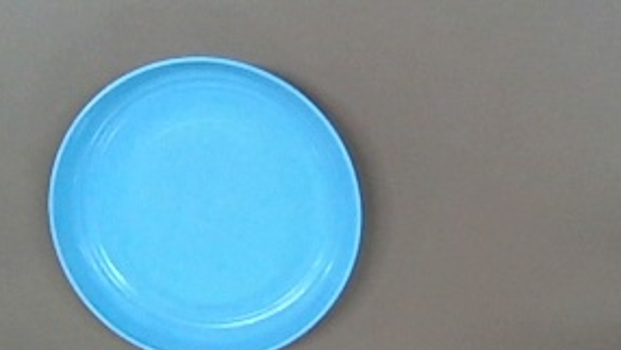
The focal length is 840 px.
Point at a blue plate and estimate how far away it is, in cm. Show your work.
Location: (207, 214)
Endpoints: (51, 209), (361, 209)
Size in pixels = 361 − 51 = 310 px
Real size ≈ 20.1 cm
Distance from the camera = focal length × real size / size in pixels = 840 × 20.1 / 310 = 54.5 cm
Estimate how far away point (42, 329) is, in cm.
58.0
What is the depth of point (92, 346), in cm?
58.1
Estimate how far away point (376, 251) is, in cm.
55.7
